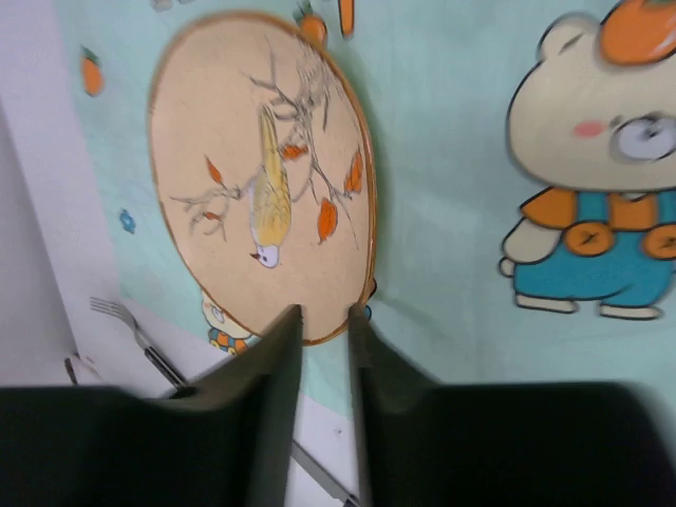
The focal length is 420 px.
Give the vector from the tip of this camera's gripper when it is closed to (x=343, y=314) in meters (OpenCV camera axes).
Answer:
(0.007, 0.014, 0.089)

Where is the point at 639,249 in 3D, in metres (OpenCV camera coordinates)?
(0.113, -0.003, 0.156)

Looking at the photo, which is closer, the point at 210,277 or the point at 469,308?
the point at 469,308

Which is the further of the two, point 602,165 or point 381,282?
point 381,282

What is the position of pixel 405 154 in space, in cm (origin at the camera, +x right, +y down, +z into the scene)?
(3.1, -4.9, 20.1)

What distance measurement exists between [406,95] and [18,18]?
1.463ft

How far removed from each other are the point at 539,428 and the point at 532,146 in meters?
0.16

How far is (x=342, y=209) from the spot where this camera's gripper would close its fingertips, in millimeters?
91

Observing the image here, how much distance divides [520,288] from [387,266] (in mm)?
70

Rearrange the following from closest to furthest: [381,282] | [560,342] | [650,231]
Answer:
[650,231], [560,342], [381,282]

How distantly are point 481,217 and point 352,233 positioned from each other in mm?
69

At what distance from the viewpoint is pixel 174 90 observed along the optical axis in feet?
0.89

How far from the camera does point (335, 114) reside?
208 mm

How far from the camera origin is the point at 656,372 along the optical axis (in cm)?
16.6

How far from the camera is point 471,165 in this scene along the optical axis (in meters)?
0.18

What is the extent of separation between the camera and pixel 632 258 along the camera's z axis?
6.22 inches

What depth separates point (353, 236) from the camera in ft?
0.74

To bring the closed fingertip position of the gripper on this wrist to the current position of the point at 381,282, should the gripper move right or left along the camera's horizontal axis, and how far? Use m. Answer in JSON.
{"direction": "right", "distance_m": 0.029}

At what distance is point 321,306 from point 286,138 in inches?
3.97

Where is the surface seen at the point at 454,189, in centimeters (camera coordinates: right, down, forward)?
(5.3, -3.1, 19.2)

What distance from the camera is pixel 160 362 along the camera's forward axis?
0.46 m

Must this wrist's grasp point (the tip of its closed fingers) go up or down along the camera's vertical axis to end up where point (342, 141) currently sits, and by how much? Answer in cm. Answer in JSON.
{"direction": "up", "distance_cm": 7.8}

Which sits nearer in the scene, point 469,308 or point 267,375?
point 267,375

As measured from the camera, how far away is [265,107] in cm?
23.9

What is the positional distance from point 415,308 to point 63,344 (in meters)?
0.70

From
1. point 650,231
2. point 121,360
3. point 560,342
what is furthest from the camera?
point 121,360

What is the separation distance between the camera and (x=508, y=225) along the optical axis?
182mm
